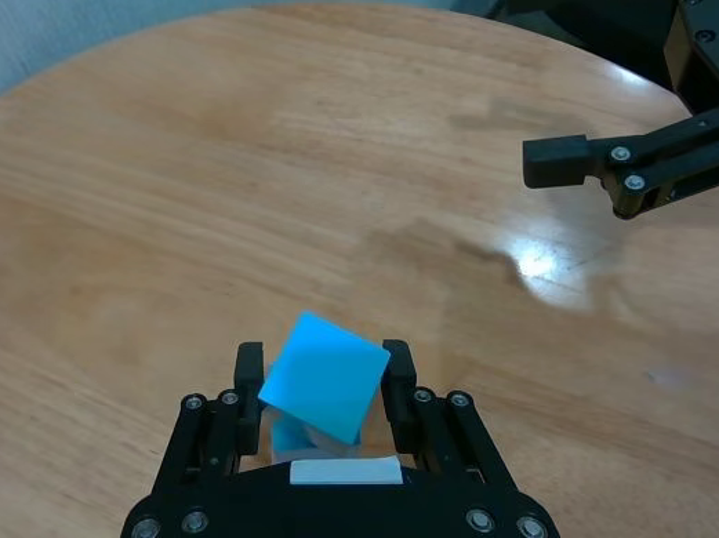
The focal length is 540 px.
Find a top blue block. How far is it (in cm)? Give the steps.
Position in the image: (324, 378)
Opposite edges: (281, 355), (371, 399)
Size in pixels = sqrt((371 - 281)^2 + (399 - 355)^2) = 100 px
True size ≈ 2.7 cm
Distance = focal length * true size / size in pixels = 540 * 2.7 / 100 = 14.6 cm
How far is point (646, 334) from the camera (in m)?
0.251
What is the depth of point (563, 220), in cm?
28.4
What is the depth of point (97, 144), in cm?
32.9
